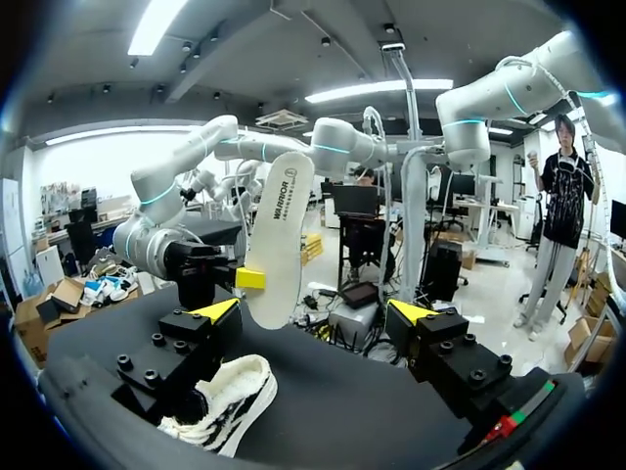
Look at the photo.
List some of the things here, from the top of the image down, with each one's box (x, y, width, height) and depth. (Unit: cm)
- black computer monitor: [450, 173, 25, 23]; 303.8 cm
- black computer monitor: [333, 185, 46, 32]; 156.2 cm
- black computer tower: [423, 240, 39, 62]; 118.1 cm
- cardboard box: [462, 250, 14, 20]; 218.3 cm

